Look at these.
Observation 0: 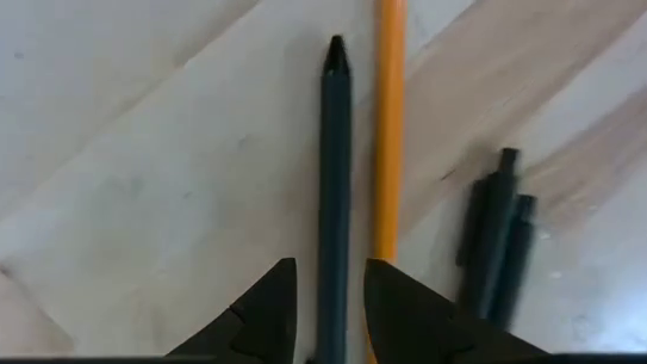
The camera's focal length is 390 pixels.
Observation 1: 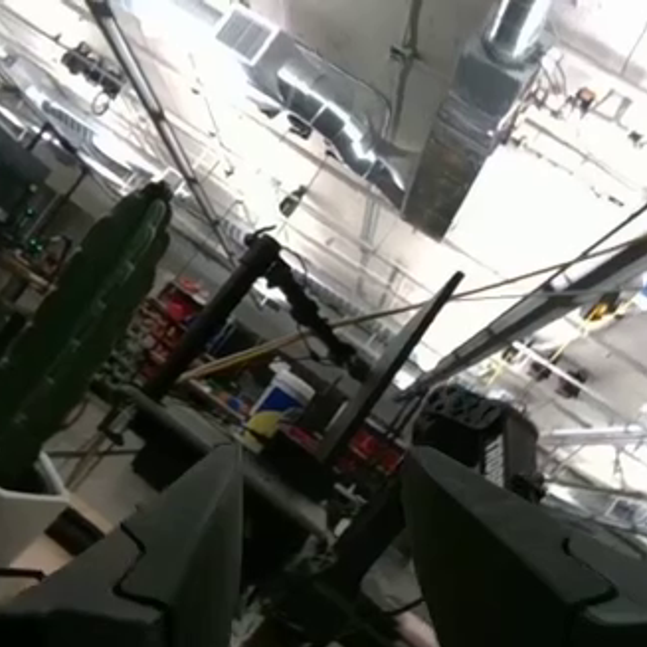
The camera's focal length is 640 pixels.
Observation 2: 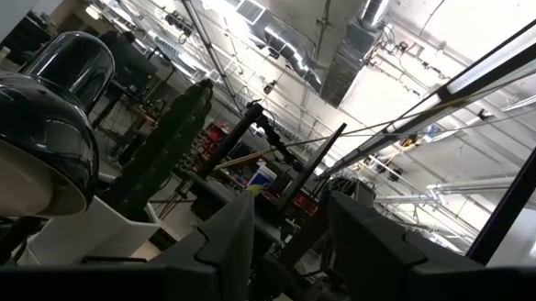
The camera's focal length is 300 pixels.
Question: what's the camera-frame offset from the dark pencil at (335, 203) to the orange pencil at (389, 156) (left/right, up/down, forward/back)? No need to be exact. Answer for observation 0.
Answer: 17 millimetres right; 15 millimetres up; 3 millimetres forward

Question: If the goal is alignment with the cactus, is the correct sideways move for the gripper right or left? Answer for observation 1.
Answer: left

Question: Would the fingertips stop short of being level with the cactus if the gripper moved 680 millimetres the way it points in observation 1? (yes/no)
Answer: no

